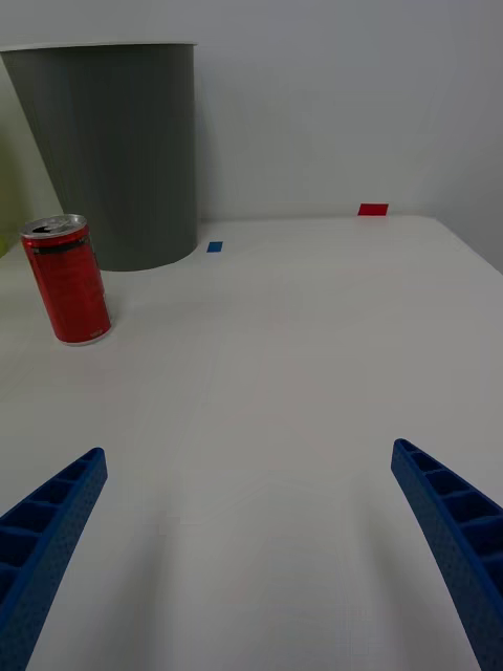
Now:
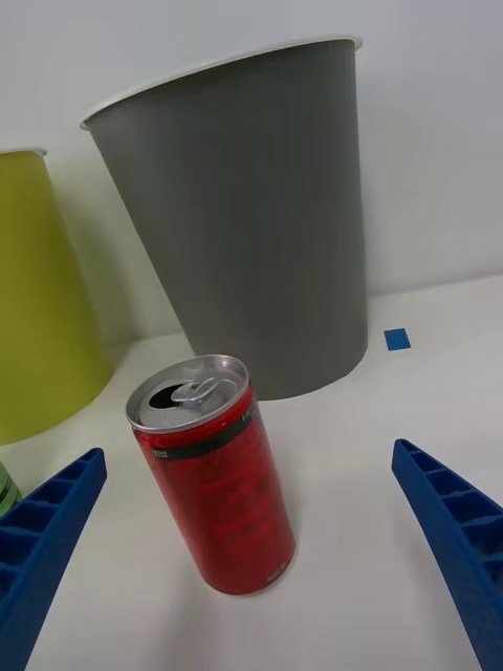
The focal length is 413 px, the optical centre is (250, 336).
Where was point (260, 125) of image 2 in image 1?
[118, 87]
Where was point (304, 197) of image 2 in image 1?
[146, 138]
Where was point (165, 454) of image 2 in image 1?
[37, 250]
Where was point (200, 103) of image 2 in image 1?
[80, 66]
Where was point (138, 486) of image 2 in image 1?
[23, 307]
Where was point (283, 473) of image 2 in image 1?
[116, 303]
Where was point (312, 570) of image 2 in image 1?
[116, 337]
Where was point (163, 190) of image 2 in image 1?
[54, 114]
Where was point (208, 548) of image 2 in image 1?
[58, 310]
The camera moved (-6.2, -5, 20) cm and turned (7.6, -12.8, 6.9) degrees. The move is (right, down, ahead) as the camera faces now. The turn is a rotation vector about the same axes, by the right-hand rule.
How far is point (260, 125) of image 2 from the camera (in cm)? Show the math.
In image 1: (118, 87)
Lens distortion: small
Without the rotation = (118, 87) rotated by (-7.6, 12.8, -6.9) degrees = (197, 176)
Shift in x = 197 - 260 = -63 px
Pixels from centre = 197 - 250 = -53 px
Depth = (focal length · move right - pixels from centre · move ahead) / shift = (413 · (-6.2) - (-53) · 20) / (-63) = (-2560.6 - (-1060)) / (-63) = -1500.6 / (-63) = 23.8 cm
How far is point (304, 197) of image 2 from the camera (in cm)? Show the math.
In image 1: (146, 138)
Lens distortion: small
Without the rotation = (146, 138) rotated by (-7.6, 12.8, -6.9) degrees = (225, 214)
Shift in x = 225 - 304 = -79 px
Pixels from centre = 225 - 250 = -25 px
Depth = (focal length · move right - pixels from centre · move ahead) / shift = (413 · (-6.2) - (-25) · 20) / (-79) = (-2560.6 - (-500)) / (-79) = -2060.6 / (-79) = 26.1 cm
